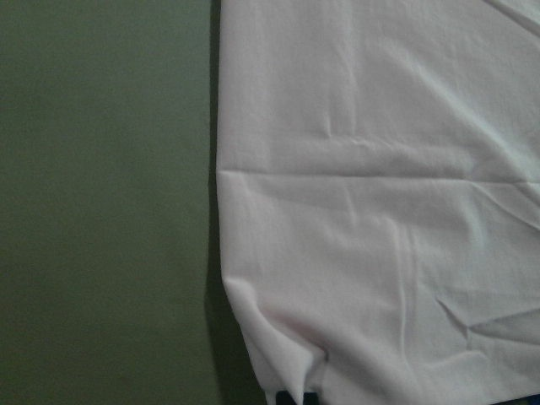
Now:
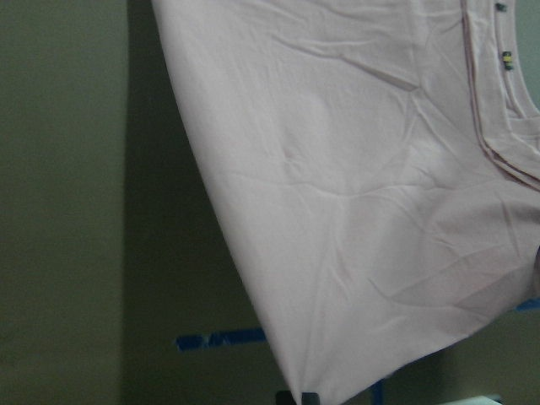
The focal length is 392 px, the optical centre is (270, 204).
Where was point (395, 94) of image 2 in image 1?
out of view
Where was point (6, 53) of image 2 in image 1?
out of view
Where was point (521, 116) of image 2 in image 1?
out of view
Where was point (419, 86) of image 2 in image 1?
out of view
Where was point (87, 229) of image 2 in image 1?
out of view
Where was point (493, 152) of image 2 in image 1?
out of view
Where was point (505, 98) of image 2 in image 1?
out of view
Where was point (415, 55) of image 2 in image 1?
out of view
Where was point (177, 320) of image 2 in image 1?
out of view
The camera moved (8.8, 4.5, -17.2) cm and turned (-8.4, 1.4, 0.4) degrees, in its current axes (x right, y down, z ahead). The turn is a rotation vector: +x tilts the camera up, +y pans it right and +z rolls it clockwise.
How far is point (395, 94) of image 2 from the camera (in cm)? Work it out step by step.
Same point in image 1: out of view, so can't triangulate
Depth ≈ 36.4 cm
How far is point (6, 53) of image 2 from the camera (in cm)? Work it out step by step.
Same point in image 1: out of view, so can't triangulate
Depth ≈ 30.0 cm
